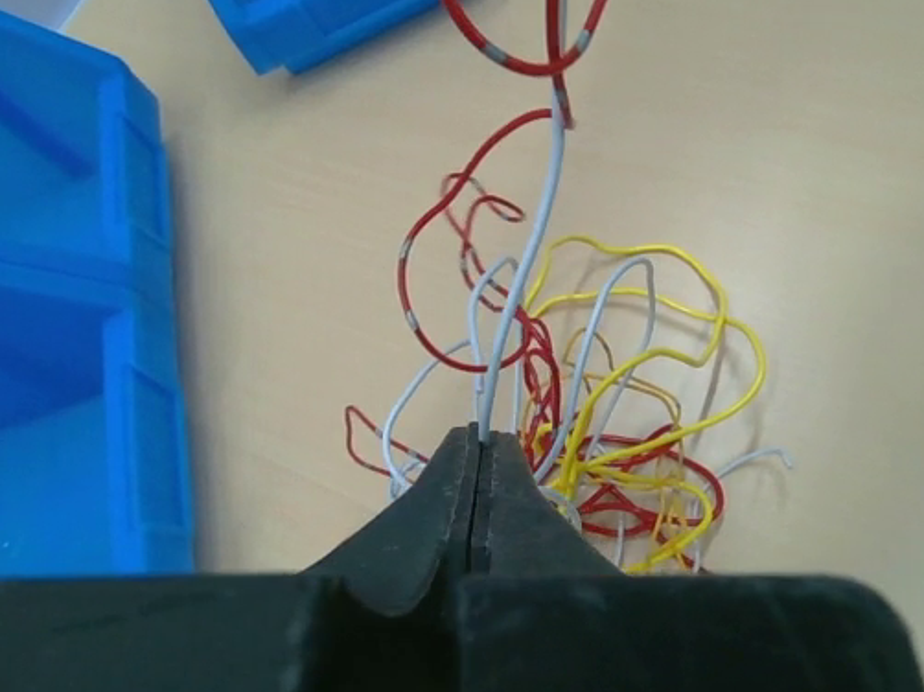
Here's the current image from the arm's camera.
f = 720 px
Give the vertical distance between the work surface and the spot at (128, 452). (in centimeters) about 5.4 centimeters
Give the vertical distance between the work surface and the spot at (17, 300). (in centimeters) about 8.5 centimeters
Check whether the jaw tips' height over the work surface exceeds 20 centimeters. no
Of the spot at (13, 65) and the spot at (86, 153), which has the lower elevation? the spot at (86, 153)
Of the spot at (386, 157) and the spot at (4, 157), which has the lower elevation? the spot at (386, 157)
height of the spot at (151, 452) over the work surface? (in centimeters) about 4.4 centimeters
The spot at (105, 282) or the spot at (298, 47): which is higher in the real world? the spot at (105, 282)
